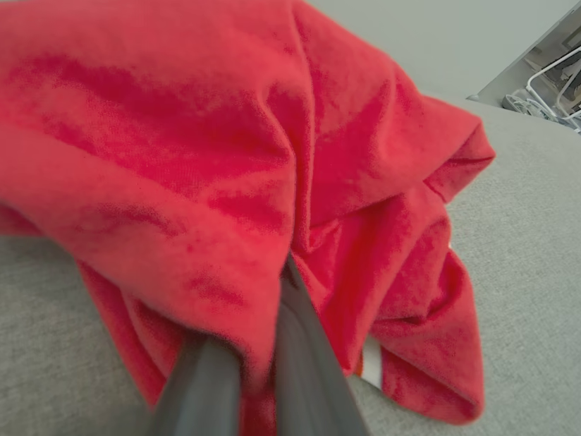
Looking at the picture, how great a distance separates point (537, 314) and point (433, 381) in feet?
0.391

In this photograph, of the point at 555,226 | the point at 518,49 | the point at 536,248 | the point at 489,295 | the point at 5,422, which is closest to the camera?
the point at 5,422

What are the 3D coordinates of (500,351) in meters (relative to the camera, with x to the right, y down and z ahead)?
(0.102, 0.066, 0.184)

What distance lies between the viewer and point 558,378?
19.7 cm

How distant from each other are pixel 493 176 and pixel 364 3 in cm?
41.1

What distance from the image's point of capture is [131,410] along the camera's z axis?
0.095 metres

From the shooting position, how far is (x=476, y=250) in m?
0.226

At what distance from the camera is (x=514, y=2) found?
715 millimetres

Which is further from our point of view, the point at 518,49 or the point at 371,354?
the point at 518,49

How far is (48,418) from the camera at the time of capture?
0.285 ft

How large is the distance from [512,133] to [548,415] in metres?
0.333

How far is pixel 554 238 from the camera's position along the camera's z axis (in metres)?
0.297

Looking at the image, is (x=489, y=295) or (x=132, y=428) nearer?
(x=132, y=428)

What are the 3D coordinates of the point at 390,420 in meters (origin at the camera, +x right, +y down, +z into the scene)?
(0.037, 0.075, 0.135)

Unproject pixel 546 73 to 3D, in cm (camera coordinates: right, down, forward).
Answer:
(196.8, -111.4, 284.1)

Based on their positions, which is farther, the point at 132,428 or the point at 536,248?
the point at 536,248

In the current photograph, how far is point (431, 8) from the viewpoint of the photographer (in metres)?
0.640

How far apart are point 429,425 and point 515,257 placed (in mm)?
149

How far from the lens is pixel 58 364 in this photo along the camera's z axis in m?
0.094

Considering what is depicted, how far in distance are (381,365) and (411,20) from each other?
0.681m

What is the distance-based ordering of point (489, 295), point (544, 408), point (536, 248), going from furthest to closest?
point (536, 248), point (489, 295), point (544, 408)

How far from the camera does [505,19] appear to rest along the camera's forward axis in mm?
750

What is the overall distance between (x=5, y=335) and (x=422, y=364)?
140 mm
